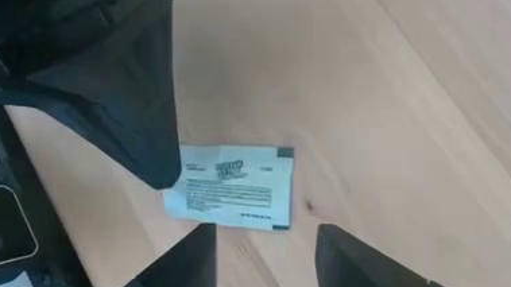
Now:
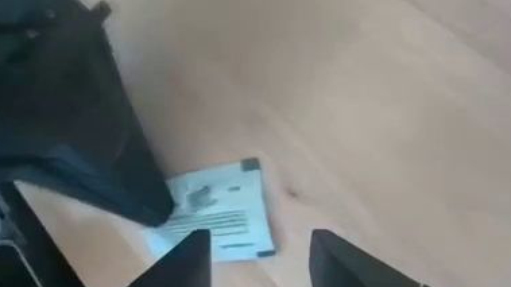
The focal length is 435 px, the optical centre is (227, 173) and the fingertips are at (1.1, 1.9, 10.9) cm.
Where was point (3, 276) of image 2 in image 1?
out of view
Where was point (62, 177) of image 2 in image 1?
[95, 123]
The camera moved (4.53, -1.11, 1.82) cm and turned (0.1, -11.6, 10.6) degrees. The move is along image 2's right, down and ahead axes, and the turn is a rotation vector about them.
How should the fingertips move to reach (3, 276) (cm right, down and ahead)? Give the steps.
Match in image 1: out of view, so can't triangulate
Depth by eye ~ 19.6 cm
Right of the camera = (x - centre x) * depth / focal length = (3 - 227) * 19.6 / 435 = -10.1 cm
Down from the camera = (y - centre y) * depth / focal length = (276 - 173) * 19.6 / 435 = 4.6 cm
From the fingertips = (right, down, depth) - fingertips = (-10.1, 4.6, 19.6) - (1.1, 1.9, 10.9) = (-11.2, 2.7, 8.7) cm
Between the fingers? no
